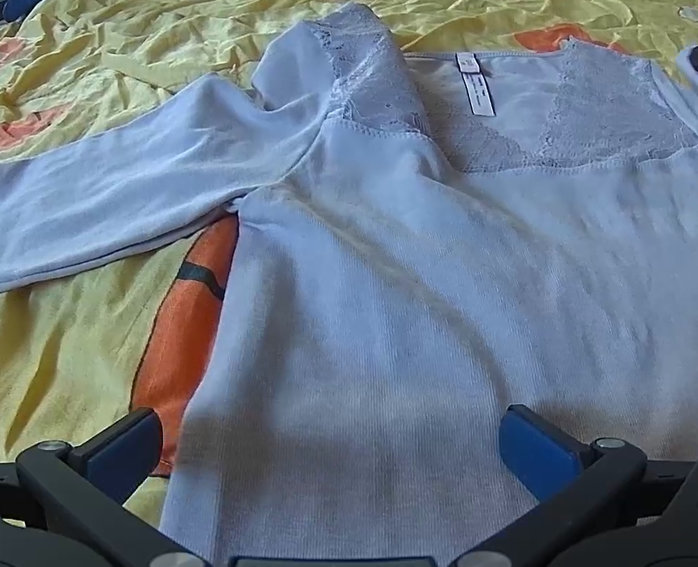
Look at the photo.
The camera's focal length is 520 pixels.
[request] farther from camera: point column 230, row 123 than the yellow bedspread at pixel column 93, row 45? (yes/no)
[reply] No
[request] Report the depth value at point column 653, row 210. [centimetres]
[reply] 21.8 centimetres
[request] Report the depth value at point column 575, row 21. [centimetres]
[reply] 40.4 centimetres
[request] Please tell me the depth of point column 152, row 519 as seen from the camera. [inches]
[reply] 5.5 inches
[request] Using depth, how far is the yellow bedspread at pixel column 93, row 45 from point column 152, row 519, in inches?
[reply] 17.6 inches
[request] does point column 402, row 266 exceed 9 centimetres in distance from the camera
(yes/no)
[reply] Yes
